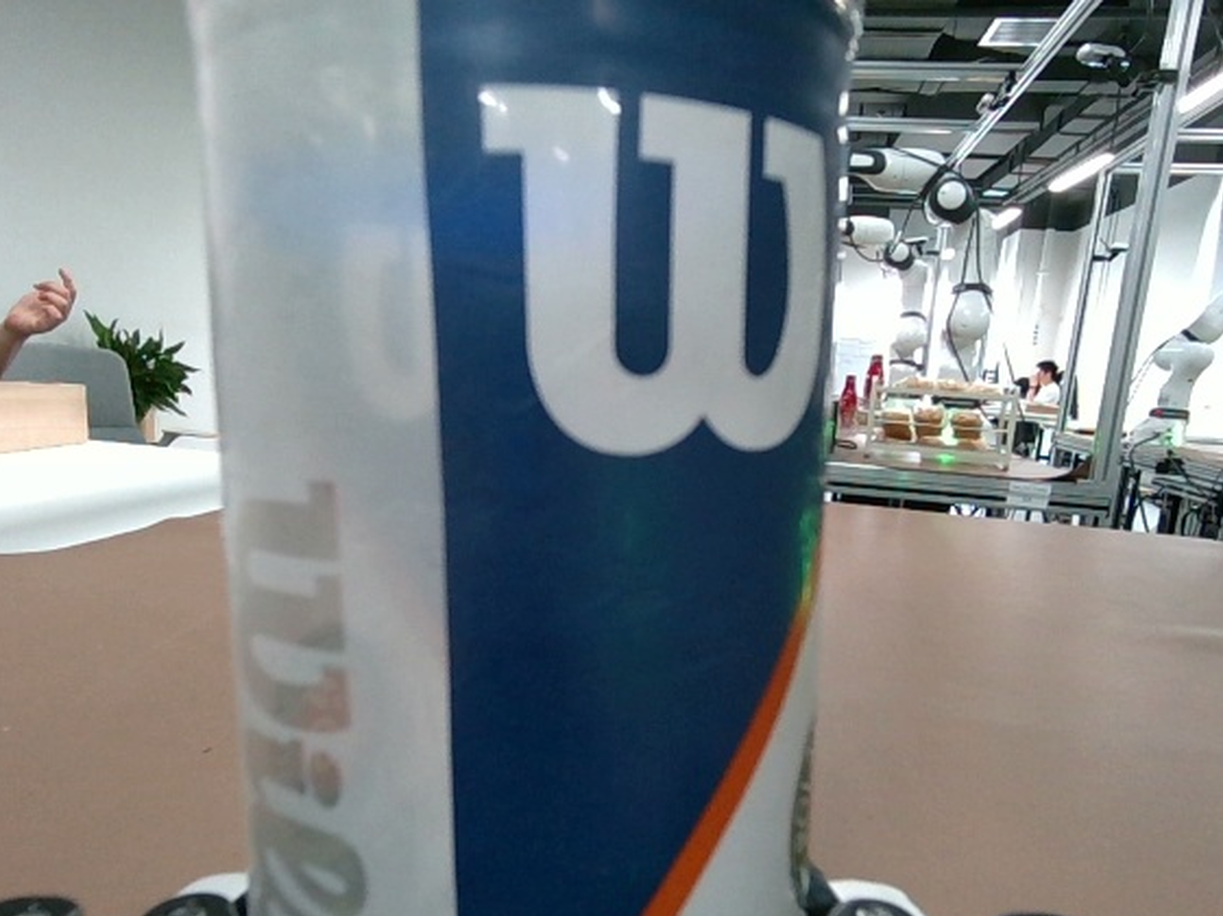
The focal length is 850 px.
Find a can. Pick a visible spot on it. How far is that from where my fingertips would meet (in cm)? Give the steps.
Where the fingertips would meet: at (568, 852), depth ≈ 16.4 cm
Can: at (550, 500), depth ≈ 7.3 cm
Ahead = object depth - fingertip depth = 7.3 - 16.4 = -9.1 cm
Right of the fingertips ≈ 0.4 cm
Down from the fingertips ≈ -6.5 cm
Straight-line distance = √(ahead² + right² + down²) = √((-9.1)² + 0.4² + (-6.5)²) = 11.2 cm
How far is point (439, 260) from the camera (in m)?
0.07
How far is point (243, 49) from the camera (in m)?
0.07
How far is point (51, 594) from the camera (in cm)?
55.7
